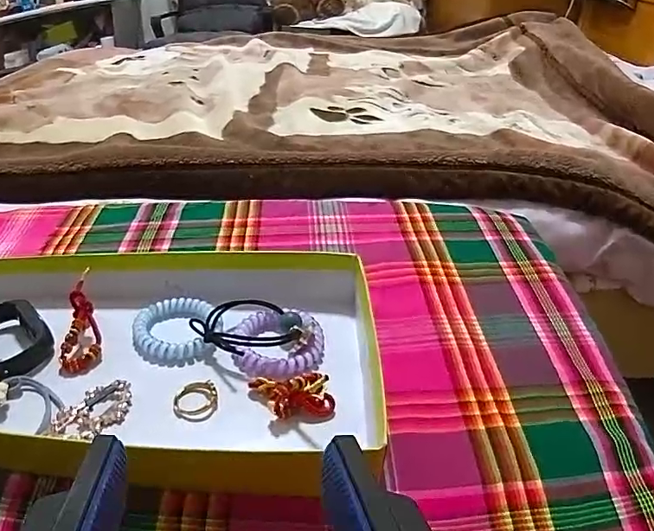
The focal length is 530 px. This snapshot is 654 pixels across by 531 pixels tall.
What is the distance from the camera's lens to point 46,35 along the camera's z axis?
7.119 ft

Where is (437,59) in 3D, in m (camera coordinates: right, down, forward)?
(0.346, -0.609, 1.482)

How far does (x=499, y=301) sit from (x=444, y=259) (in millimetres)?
57

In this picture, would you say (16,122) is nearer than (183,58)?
Yes

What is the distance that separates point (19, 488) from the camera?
195mm

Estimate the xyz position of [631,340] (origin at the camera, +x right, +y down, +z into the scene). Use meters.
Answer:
(0.424, 0.089, 0.644)

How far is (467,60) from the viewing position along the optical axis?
4.843 ft

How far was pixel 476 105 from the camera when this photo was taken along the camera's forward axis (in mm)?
1091

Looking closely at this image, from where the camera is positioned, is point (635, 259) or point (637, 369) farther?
point (637, 369)

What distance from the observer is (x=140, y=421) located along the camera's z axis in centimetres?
23.7

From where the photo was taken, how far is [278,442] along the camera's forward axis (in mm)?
232

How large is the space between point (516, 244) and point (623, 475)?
8.34 inches

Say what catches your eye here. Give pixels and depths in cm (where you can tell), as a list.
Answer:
- gold ring (196, 400)
- black wristband (9, 335): 28.6 cm
- purple coil tie (277, 342)
- shallow yellow-rimmed tray (138, 459): 19.2 cm
- blue coil hair tie (169, 334)

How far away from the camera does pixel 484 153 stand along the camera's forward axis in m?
0.59

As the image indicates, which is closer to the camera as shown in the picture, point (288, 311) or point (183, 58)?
point (288, 311)

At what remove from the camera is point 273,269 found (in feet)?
1.05

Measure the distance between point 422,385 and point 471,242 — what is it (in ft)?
0.54

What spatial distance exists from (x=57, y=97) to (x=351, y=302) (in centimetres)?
95.1
